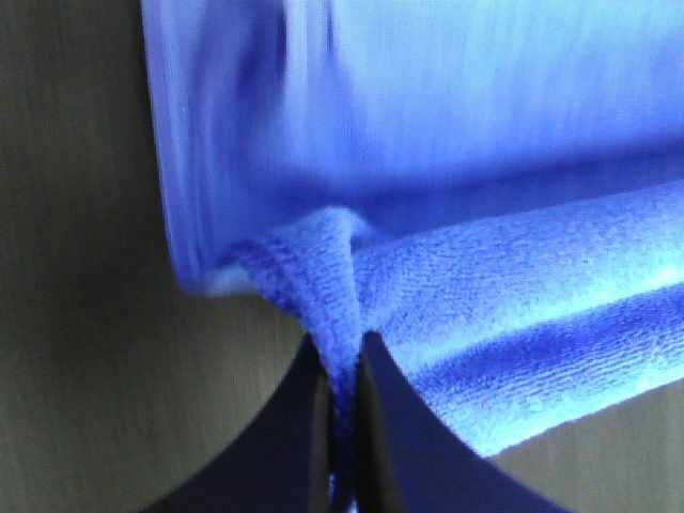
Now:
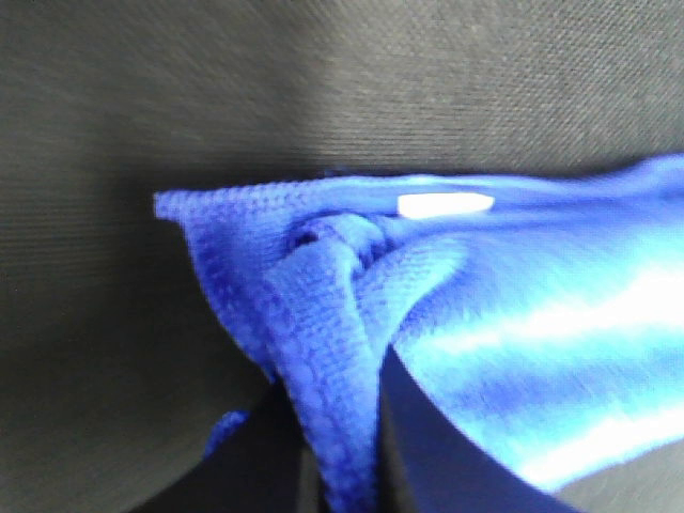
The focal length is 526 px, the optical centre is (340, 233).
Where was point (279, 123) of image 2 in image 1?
out of view
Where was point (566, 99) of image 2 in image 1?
out of view
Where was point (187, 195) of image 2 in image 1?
out of view
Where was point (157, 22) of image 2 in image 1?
out of view
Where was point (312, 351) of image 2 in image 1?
moved
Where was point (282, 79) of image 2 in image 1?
out of view
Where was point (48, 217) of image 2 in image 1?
out of view
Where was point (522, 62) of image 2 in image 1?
out of view
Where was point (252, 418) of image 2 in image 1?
on the gripper
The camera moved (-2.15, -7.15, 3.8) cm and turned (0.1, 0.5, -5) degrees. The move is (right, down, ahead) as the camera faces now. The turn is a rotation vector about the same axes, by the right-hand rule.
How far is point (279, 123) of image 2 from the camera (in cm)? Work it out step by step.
Same point in image 1: out of view, so can't triangulate
Depth by eye ~ 12.1 cm
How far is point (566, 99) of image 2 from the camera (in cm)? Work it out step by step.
Same point in image 1: out of view, so can't triangulate
Depth by eye ~ 14.8 cm
